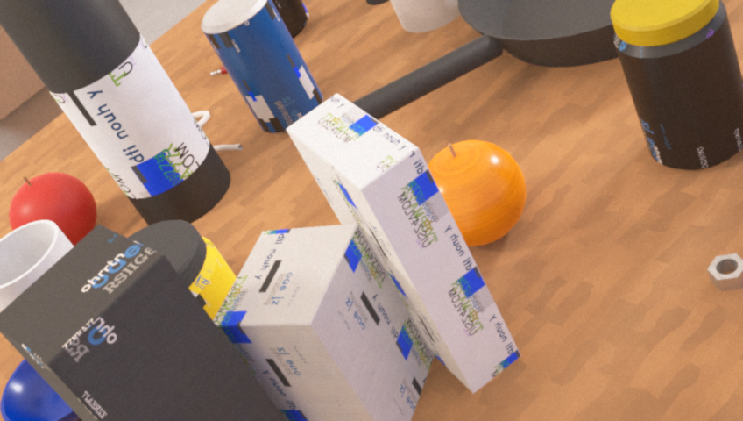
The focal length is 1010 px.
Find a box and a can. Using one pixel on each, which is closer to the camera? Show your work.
Box: pixel (325, 327), depth: about 54.0 cm
Can: pixel (262, 61), depth: about 88.6 cm
Depths: 54.0 < 88.6
Closer: box
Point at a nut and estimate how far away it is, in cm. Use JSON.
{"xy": [724, 267], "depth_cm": 59.6}
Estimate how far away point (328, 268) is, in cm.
55.6
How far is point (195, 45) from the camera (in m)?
1.177
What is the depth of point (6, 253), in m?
0.845
